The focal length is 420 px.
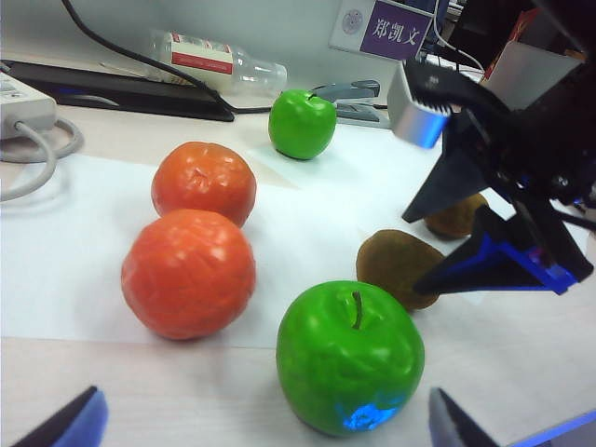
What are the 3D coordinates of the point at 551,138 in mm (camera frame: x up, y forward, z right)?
(47, 233, 135)

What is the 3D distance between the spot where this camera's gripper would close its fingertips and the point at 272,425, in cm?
15.7

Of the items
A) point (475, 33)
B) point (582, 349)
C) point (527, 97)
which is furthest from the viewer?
point (475, 33)

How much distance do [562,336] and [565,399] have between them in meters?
0.077

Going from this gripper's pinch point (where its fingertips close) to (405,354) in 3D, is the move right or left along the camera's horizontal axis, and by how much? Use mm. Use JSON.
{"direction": "right", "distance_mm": 59}

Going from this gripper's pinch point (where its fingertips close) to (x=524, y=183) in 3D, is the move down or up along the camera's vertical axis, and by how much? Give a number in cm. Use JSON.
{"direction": "up", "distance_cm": 6.1}

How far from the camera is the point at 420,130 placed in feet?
0.762

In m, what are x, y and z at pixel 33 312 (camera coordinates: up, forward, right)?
(-0.051, 0.249, -0.159)

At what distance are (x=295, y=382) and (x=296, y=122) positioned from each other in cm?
32.5

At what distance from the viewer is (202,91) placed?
22.65 inches

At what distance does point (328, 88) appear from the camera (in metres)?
0.660

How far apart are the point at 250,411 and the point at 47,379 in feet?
0.351

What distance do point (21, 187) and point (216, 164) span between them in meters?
0.143

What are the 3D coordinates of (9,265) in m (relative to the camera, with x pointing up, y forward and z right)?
(-0.026, 0.271, -0.189)

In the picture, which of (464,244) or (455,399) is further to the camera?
(455,399)

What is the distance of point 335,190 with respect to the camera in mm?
477

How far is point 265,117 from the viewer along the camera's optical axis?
59.9 centimetres

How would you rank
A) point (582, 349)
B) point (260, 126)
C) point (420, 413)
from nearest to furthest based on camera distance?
point (420, 413)
point (582, 349)
point (260, 126)

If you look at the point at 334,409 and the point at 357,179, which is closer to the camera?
the point at 334,409

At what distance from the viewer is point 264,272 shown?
1.090ft

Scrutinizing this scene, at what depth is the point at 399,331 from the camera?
22.3cm

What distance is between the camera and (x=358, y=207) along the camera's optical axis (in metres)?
0.461

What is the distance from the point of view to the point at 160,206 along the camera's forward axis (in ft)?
1.019

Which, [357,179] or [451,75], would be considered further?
[357,179]

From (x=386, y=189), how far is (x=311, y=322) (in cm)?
32.8

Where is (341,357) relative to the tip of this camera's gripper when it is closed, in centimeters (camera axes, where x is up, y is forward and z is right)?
(-2.6, 10.9, 2.6)

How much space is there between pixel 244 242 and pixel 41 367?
0.409ft
